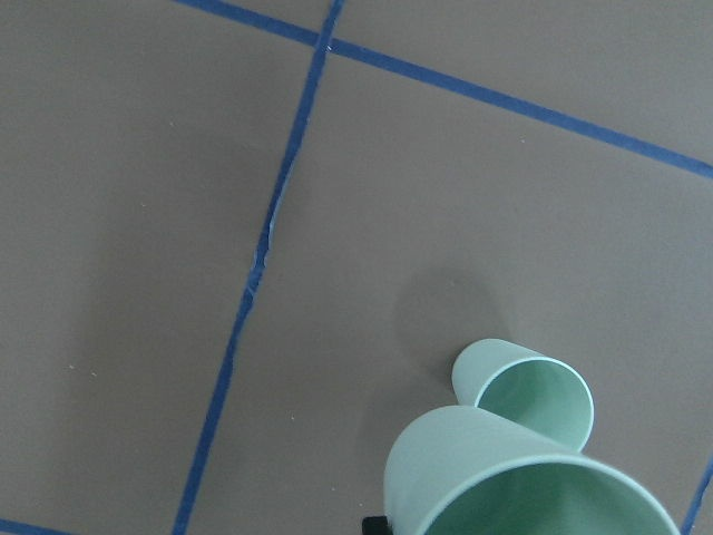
Work out how far the spot at pixel (623, 46) is from the camera's viewpoint. [metres] Digits only. 0.366
Compute the depth of the spot at pixel (348, 328) in camera coordinates. [metres] Digits only. 0.375
Straight-line distance, the spot at pixel (623, 46) to the spot at pixel (589, 258) (metres)? Digits only. 0.152
Compute the norm of the vector from the spot at pixel (241, 18) to the spot at pixel (446, 39). [metres] Digits only. 0.139
Depth of the spot at pixel (579, 387) from the viewer (metres)? Digits only. 0.322
Tell me how far it is between the spot at pixel (198, 198) and the spot at pixel (348, 328). [metres] Digits only. 0.138
Need depth of the spot at pixel (241, 18) from the camera. [metres] Digits only. 0.341
Where along the depth axis is the spot at pixel (589, 258), counting from the camera (metres)? Digits only. 0.384
